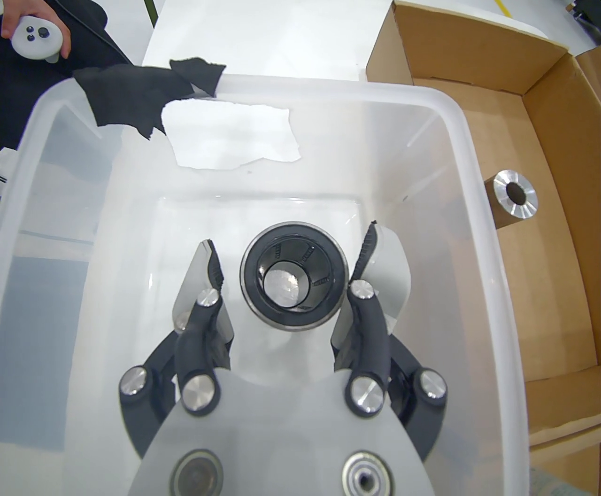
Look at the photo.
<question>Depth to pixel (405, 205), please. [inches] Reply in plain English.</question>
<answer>The depth of pixel (405, 205) is 5.6 inches.</answer>
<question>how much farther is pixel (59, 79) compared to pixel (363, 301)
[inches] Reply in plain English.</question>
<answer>Pixel (59, 79) is more remote from the camera than pixel (363, 301) by 9.1 inches.</answer>
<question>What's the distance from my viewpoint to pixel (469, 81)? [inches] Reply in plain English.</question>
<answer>The camera sees pixel (469, 81) at a depth of 9.3 inches.</answer>
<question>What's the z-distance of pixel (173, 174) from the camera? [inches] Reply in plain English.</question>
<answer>The z-distance from the camera to pixel (173, 174) is 6.3 inches.</answer>
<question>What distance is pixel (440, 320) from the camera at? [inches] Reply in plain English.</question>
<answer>From the viewpoint of this photo, pixel (440, 320) is 4.2 inches away.</answer>
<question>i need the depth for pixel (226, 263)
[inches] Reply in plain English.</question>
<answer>In this image, the depth of pixel (226, 263) is roughly 6.7 inches.</answer>
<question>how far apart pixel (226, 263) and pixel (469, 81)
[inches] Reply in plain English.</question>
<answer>Pixel (469, 81) lies at a distance from pixel (226, 263) of about 12.8 inches.</answer>
